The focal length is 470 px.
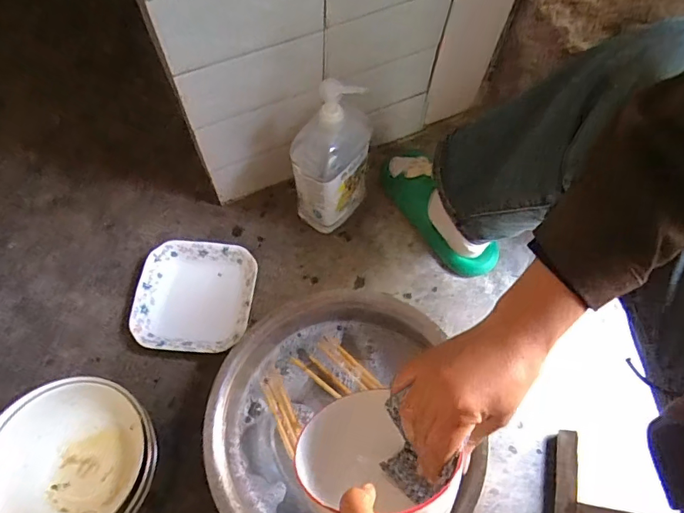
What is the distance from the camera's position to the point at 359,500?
1.017 ft

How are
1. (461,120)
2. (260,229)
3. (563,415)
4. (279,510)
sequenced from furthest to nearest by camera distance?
(461,120)
(260,229)
(563,415)
(279,510)

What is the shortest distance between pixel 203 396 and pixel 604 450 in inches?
21.82

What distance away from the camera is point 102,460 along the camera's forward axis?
24.41 inches

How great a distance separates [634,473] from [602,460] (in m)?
0.038

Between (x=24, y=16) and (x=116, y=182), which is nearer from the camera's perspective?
(x=116, y=182)

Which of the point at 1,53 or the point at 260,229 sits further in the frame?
the point at 1,53

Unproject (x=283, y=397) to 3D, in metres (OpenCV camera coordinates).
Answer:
(-0.081, 0.195, 0.647)

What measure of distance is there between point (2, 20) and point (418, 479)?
1.217 m

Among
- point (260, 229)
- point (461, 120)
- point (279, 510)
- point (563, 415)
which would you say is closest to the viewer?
point (279, 510)

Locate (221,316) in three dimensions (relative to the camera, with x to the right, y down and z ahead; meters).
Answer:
(-0.192, 0.096, 0.750)

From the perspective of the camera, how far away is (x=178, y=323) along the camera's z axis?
74.9cm

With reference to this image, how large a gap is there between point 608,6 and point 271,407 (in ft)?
2.253

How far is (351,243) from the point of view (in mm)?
806

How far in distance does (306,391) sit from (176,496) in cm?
22.7

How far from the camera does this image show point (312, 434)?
39.9cm

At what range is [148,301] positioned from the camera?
0.738 meters

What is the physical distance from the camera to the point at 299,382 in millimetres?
657

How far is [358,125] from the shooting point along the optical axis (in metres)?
0.647

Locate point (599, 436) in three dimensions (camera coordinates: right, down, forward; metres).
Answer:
(0.337, 0.236, 0.616)

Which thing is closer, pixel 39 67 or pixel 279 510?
pixel 279 510

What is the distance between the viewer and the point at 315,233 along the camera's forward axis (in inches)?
31.69

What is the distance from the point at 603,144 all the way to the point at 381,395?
0.271m
